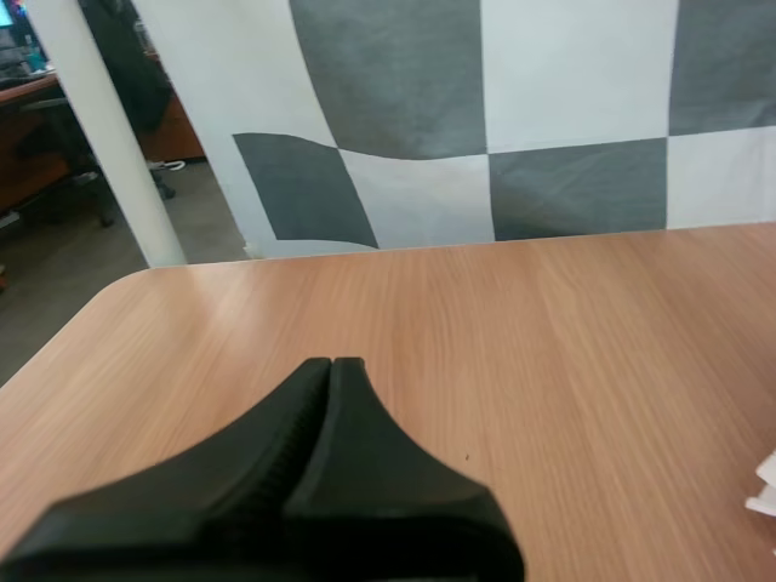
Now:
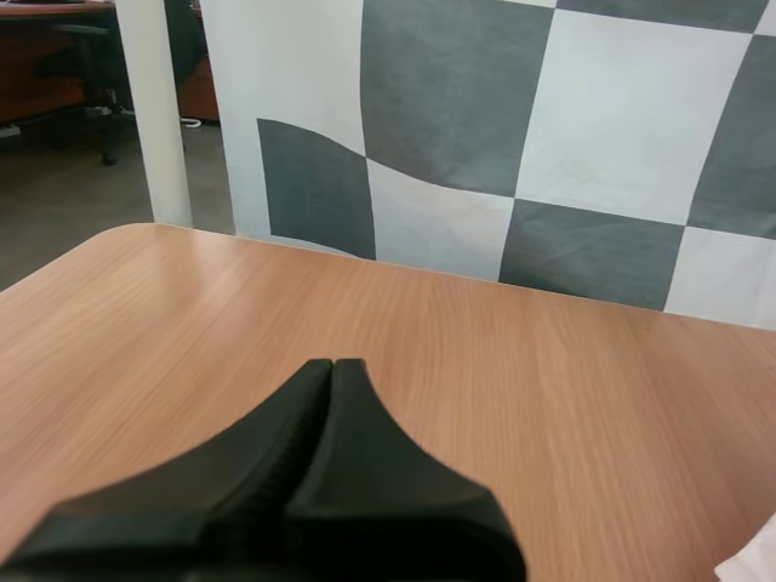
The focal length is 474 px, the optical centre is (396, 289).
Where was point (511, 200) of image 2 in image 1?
[485, 157]
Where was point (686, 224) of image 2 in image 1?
[668, 135]
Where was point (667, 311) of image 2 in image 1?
[670, 227]
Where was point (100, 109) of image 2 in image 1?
[87, 175]
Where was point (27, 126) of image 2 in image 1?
[24, 209]
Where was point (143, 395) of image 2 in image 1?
[169, 434]
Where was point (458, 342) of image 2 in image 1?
[464, 309]
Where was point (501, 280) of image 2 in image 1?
[497, 238]
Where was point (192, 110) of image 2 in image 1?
[174, 153]
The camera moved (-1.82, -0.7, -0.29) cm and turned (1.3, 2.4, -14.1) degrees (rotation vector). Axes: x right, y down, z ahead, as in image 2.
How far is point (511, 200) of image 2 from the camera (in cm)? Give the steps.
Match in image 1: (485, 157)
Lens distortion: small
Without the rotation = (485, 157) rotated by (-1.3, -2.4, 14.1) degrees = (492, 192)
Disparity in x = 492 − 511 = -19 px
Pixels from centre = 492 − 396 = 96 px
Depth = (focal length × move right − pixels from centre × move ahead) ÷ disparity = (474 × (-1.82) − 96 × (-0.29)) ÷ (-19) = (-862.68 − (-27.84)) ÷ (-19) = -834.84 ÷ (-19) = 43.9 cm
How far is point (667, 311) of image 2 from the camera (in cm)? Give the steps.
Match in image 1: (670, 227)
Lens distortion: small
Without the rotation = (670, 227) rotated by (-1.3, -2.4, 14.1) degrees = (649, 304)
Disparity in x = 649 − 667 = -18 px
Pixels from centre = 649 − 396 = 253 px
Depth = (focal length × move right − pixels from centre × move ahead) ÷ disparity = (474 × (-1.82) − 253 × (-0.29)) ÷ (-18) = (-862.68 − (-73.37)) ÷ (-18) = -789.31 ÷ (-18) = 43.9 cm
